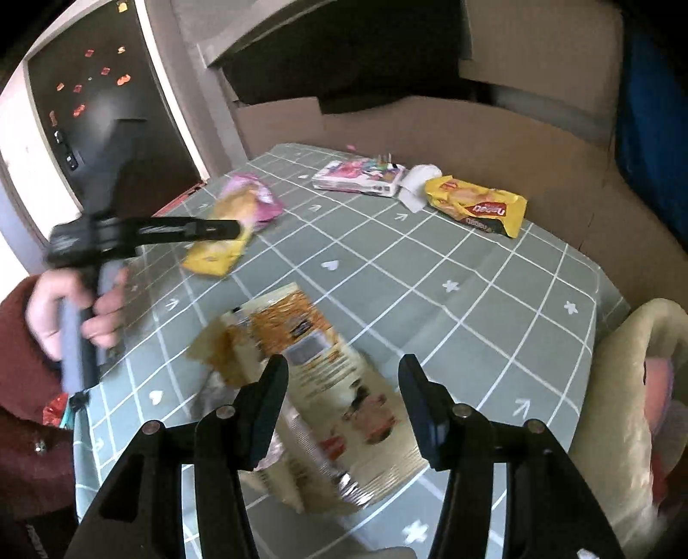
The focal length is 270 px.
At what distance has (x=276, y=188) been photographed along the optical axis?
38.9 cm

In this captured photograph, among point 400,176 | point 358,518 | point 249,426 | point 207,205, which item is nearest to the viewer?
point 249,426

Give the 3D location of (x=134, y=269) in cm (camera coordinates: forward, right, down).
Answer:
(33.3, -34.4, -3.7)

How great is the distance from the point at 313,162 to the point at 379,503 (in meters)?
0.475

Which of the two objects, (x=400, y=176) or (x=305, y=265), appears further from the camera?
(x=400, y=176)

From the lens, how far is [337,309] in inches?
8.67

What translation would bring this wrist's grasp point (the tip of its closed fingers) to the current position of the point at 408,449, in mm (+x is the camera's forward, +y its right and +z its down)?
(10, 38, 60)

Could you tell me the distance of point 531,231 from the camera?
0.788 ft

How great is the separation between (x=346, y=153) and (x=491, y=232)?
299 mm

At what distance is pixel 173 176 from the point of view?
1.911 meters

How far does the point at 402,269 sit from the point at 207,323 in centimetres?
19.4

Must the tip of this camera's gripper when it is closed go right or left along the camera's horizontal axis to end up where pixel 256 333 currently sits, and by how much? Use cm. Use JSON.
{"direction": "left", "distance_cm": 6.4}

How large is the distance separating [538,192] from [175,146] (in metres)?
2.584

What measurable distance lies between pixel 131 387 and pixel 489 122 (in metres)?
0.469

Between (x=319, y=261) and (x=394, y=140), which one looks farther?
(x=394, y=140)

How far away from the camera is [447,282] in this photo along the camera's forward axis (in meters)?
0.220

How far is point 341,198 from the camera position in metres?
0.332

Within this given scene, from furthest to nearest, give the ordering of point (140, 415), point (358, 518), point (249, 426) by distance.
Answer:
1. point (140, 415)
2. point (358, 518)
3. point (249, 426)

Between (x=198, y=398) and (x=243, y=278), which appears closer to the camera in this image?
(x=198, y=398)

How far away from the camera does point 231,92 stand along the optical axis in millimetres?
579

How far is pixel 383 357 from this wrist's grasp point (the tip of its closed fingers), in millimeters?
63

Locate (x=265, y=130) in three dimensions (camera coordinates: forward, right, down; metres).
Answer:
(0.600, -0.215, -0.440)

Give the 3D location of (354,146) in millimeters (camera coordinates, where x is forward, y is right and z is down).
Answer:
(403, 18, -248)

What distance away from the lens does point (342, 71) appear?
279mm

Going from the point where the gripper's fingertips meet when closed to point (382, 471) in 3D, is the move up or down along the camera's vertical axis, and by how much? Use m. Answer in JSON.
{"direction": "down", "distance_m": 0.071}

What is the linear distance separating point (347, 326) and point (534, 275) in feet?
0.601

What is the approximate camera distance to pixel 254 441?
0.225 ft
